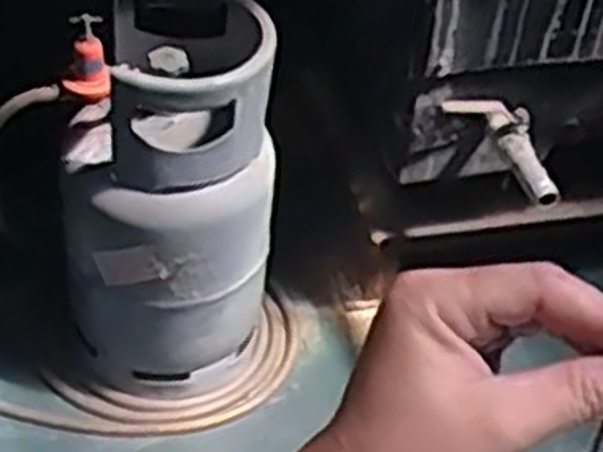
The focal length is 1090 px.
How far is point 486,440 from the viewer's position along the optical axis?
34.3 cm

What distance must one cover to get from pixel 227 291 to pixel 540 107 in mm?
525

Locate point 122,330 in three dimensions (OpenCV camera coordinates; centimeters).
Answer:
(-25.7, 15.1, 156.1)

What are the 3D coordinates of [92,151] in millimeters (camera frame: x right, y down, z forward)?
(-282, -101, 1468)

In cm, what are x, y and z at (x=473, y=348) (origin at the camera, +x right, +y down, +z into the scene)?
(5.5, 3.9, 35.5)

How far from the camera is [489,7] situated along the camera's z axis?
147.5 cm

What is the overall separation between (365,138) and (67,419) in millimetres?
621

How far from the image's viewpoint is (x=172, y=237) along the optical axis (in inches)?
56.24

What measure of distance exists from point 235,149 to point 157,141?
0.102m

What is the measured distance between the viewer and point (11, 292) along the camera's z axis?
178.4 cm

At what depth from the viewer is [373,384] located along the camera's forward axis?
0.352 meters

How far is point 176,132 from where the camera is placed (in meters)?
1.415

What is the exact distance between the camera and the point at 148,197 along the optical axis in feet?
4.632

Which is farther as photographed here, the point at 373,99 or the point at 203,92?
the point at 373,99

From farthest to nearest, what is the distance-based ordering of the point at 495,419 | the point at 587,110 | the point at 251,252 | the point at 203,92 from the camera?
the point at 587,110 → the point at 251,252 → the point at 203,92 → the point at 495,419

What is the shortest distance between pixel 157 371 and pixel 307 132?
0.424 metres

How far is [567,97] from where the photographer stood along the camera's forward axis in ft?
5.319

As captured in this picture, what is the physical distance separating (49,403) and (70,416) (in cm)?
4.0

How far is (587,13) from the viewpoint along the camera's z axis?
4.985 ft

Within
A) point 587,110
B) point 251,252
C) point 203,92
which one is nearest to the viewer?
point 203,92

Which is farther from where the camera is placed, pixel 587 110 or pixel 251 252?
pixel 587 110

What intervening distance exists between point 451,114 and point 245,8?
328 mm

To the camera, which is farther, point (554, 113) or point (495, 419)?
point (554, 113)
